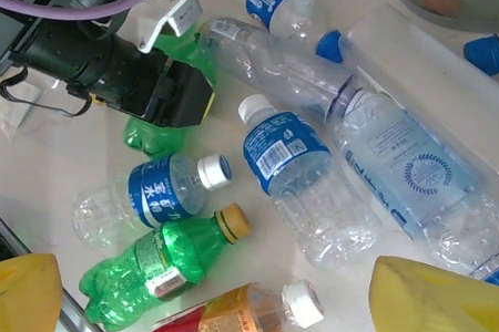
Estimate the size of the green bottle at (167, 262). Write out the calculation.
True size ≈ 16.4 cm
Opposite edges: (86, 311), (244, 216)
Apparent size = sqrt((244 - 86)^2 + (311 - 216)^2) = 184 px
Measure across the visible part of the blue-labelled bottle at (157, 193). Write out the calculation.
True size ≈ 16.0 cm
Opposite edges: (74, 227), (228, 165)
Apparent size = sqrt((228 - 74)^2 + (227 - 165)^2) = 166 px
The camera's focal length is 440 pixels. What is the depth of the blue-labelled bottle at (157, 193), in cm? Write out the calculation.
Distance = focal length * true size / apparent size = 440 * 16.0 / 166 = 42.4 cm
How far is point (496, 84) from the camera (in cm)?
30.4
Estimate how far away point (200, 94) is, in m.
0.41
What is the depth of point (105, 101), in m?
0.39
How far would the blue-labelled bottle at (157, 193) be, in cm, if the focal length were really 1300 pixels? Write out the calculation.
Distance = focal length * true size / apparent size = 1300 * 16.0 / 166 = 125.3 cm
